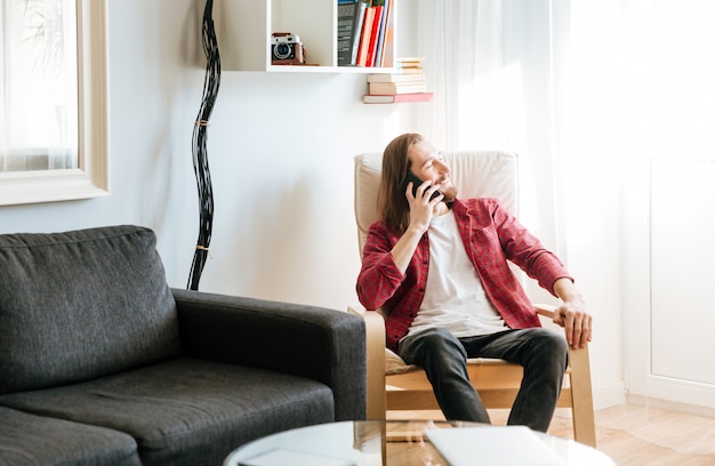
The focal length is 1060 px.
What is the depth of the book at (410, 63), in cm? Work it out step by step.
Edge pixels: (396, 61), (424, 61)
Physical span: about 10.5 cm
Span in pixels = 424 - 396 = 28 px
Distance from the camera = focal length * physical span / span in pixels = 1060 * 10.5 / 28 = 397.5 cm
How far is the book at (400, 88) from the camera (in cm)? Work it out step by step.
Edge pixels: (368, 88), (426, 87)
Physical span: about 22.0 cm
Span in pixels = sqrt((426 - 368)^2 + (88 - 87)^2) = 58 px
Distance from the camera = focal length * physical span / span in pixels = 1060 * 22.0 / 58 = 402.1 cm
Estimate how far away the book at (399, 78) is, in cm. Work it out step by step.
Edge pixels: (366, 77), (425, 77)
Physical span: about 21.8 cm
Span in pixels = 425 - 366 = 59 px
Distance from the camera = focal length * physical span / span in pixels = 1060 * 21.8 / 59 = 391.7 cm
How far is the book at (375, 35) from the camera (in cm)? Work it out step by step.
Edge pixels: (379, 5), (370, 66)
Physical span: about 21.3 cm
Span in pixels = sqrt((379 - 370)^2 + (66 - 5)^2) = 62 px
Distance from the camera = focal length * physical span / span in pixels = 1060 * 21.3 / 62 = 364.2 cm
